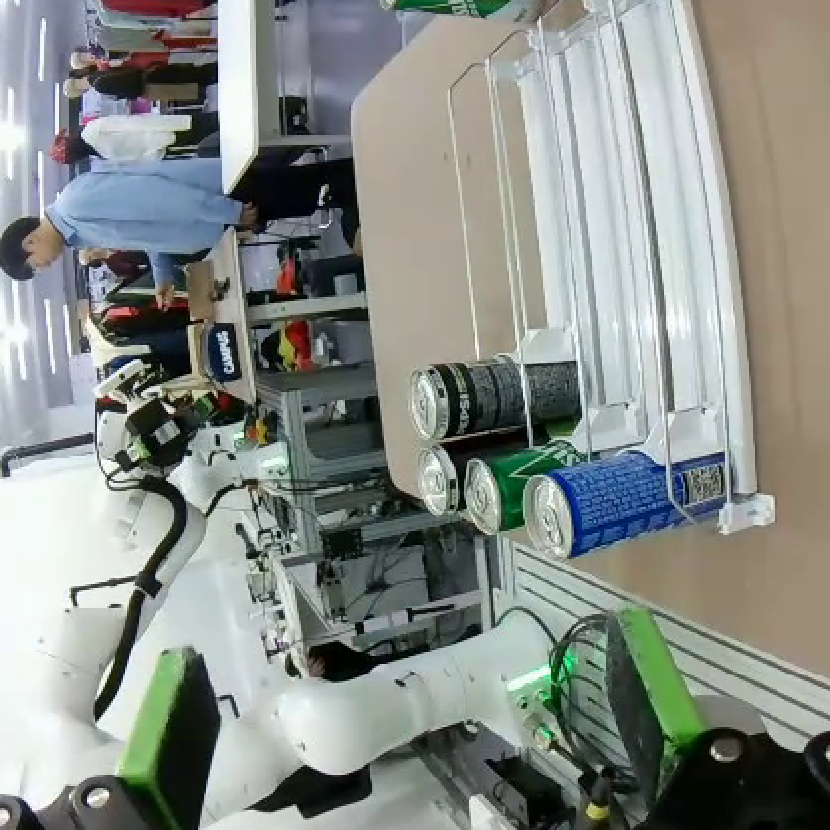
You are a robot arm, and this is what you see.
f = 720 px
> Looking at the can at column 611, row 500, how wide is it (centimetres)?
4.7 centimetres
> Can you measure the rack at column 611, row 187 to the can at column 611, row 500 (centimetres)?
25.3 centimetres
> Is it the rack at column 611, row 187 or the can at column 611, row 500 that's farther from the camera?
The rack
